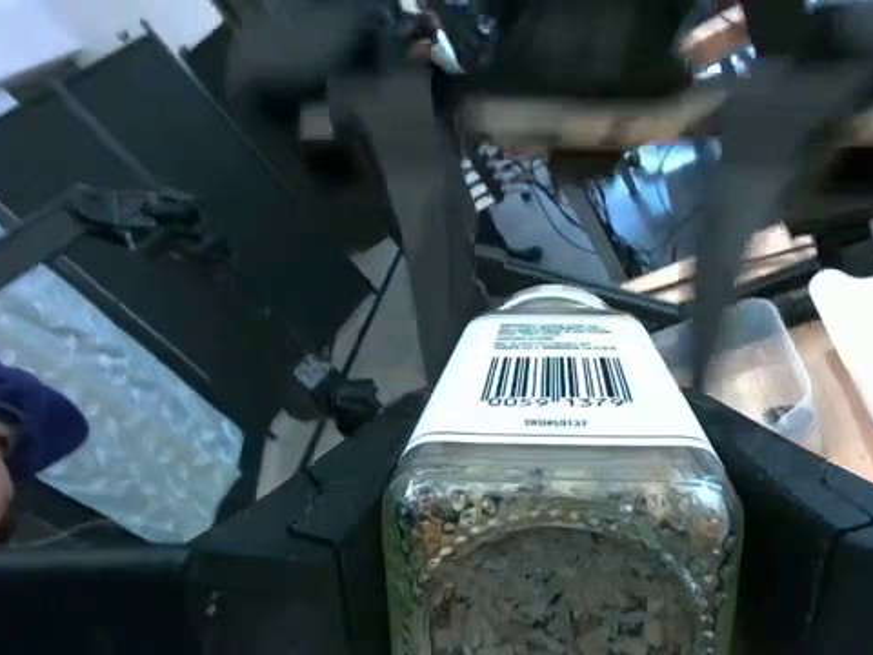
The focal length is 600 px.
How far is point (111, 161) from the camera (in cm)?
252.6
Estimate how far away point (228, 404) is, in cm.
271.7
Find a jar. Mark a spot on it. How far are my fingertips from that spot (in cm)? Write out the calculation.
Where the fingertips would meet: at (557, 423), depth: about 10.9 cm
Jar: at (562, 510), depth: about 6.4 cm
Ahead = object depth - fingertip depth = 6.4 - 10.9 = -4.5 cm
Right of the fingertips: about -0.4 cm
Down from the fingertips: about 0.2 cm
Distance = sqrt(ahead^2 + right^2 + down^2) = sqrt((-4.5)^2 + (-0.4)^2 + 0.2^2) = 4.5 cm
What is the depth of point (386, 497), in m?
0.069
